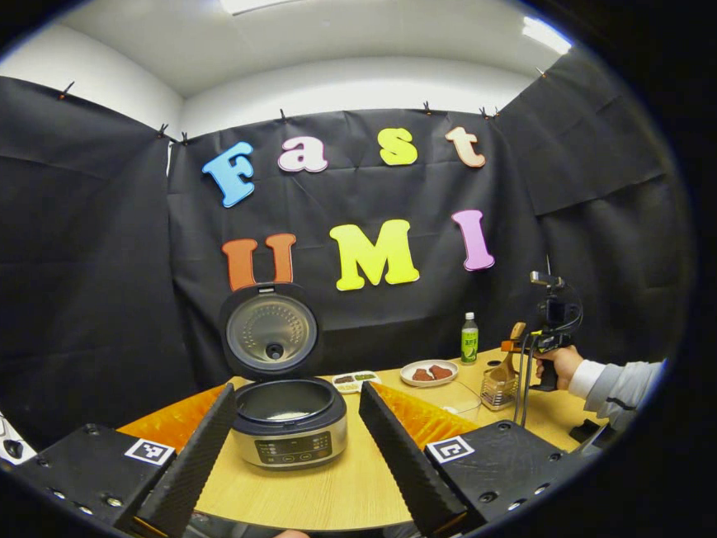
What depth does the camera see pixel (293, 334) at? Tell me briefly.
Its depth is about 519 millimeters.

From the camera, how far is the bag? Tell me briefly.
I don't see any bag in this image.

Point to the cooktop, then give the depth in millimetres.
The camera can't see the cooktop from here.

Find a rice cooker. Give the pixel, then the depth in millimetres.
(289, 425), 341 millimeters

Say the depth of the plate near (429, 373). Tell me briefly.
789 millimeters.

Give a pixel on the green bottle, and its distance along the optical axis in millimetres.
(469, 338), 825 millimeters

